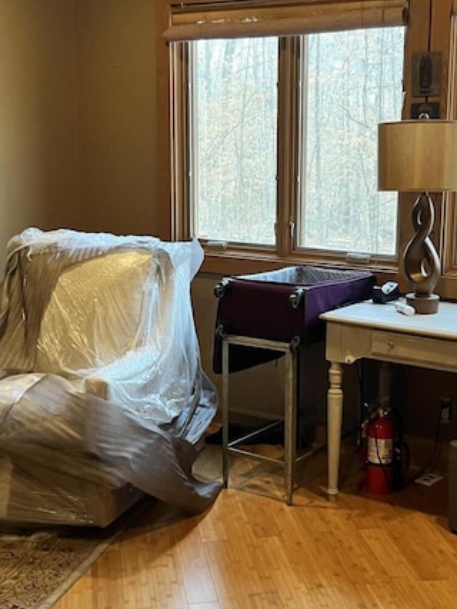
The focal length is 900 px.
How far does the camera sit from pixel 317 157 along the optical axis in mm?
4114

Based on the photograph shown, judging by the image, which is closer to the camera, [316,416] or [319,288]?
[319,288]

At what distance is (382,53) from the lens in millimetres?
3841

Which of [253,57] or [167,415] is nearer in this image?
[167,415]

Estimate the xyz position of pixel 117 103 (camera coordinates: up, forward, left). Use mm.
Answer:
(1024, 4658, 560)

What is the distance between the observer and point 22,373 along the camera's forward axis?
12.1 ft

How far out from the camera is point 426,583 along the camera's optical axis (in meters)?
2.91

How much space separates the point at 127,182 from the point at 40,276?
3.27ft

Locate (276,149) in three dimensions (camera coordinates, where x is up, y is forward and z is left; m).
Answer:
(0.73, 4.21, -0.23)

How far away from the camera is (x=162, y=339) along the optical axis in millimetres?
3695

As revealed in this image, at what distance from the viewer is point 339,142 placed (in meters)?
4.03

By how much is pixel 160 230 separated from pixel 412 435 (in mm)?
1642

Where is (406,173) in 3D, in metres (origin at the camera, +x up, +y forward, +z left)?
(0.50, 3.38, -0.68)

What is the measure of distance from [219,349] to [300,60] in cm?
135

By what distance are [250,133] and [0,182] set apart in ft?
4.06

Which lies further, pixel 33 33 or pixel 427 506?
pixel 33 33

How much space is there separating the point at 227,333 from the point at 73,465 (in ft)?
2.68

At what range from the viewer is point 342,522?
3403mm

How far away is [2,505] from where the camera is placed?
3.28 meters

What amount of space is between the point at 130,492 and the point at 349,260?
1426 millimetres

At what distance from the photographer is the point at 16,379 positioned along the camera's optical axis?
3.53 metres
